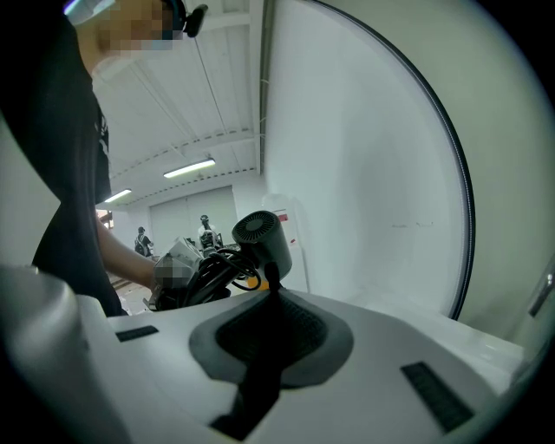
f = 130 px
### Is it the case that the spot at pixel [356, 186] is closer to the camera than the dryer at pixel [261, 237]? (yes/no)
no

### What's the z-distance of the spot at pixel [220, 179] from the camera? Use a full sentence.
As far as I can tell, the spot at pixel [220, 179] is 384.6 cm from the camera.

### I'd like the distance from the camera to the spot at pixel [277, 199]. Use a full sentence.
From where the picture was taken, the spot at pixel [277, 199] is about 111.9 cm away.

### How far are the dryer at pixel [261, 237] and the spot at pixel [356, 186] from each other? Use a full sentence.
The segment joining the dryer at pixel [261, 237] and the spot at pixel [356, 186] has a length of 38.2 cm.

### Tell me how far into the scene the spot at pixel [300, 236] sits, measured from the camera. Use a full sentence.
The camera is separated from the spot at pixel [300, 236] by 114.0 cm.

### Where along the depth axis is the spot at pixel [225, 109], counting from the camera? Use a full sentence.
The range from the camera to the spot at pixel [225, 109] is 152.0 cm.

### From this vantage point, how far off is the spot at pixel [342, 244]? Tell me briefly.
The depth of the spot at pixel [342, 244] is 51.9 cm.

